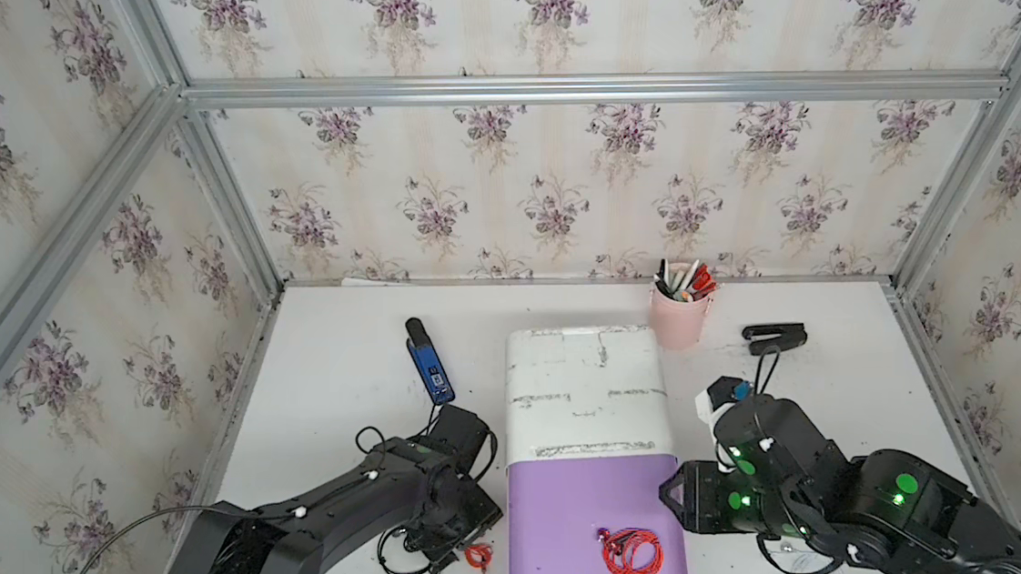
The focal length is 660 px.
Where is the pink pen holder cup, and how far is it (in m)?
(682, 296), 1.044 m
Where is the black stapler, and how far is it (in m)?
(785, 335), 1.130 m
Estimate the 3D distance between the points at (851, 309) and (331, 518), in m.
1.016
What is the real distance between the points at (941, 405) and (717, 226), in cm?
47.5
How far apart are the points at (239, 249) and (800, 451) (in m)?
1.030
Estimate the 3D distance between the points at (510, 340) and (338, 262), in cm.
53.2
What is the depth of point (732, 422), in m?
0.540
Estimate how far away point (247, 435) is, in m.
1.037
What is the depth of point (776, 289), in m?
1.237
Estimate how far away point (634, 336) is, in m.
0.852
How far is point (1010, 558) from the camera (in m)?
0.443
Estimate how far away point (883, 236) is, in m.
1.215
